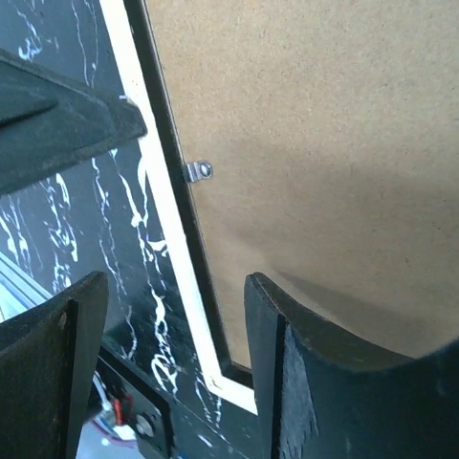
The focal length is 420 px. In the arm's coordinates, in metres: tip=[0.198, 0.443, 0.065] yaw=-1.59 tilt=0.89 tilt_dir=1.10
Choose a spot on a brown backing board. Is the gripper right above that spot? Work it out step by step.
Brown backing board: at (389, 120)
Going straight down, the gripper lands at: (239, 246)
Error right in the image: about 0.049 m
Error up in the image: about 0.061 m
Image right, in the arm's axes = (cos(yaw), sin(yaw)) = (cos(-1.59), sin(-1.59)) = (-0.019, -1.000)
Image up, in the arm's axes = (-sin(yaw), cos(yaw)) = (1.000, -0.019)
Move = error right * image right + error up * image up = 0.049 * (-0.019, -1.000) + 0.061 * (1.000, -0.019) = (0.060, -0.050) m
Goal = tip + move = (0.198, 0.443) + (0.060, -0.050) = (0.258, 0.393) m
Length of the move = sqrt(0.060^2 + (-0.050)^2) = 0.078 m
Lined up (within 0.02 m)? 0.078 >= 0.02, so no
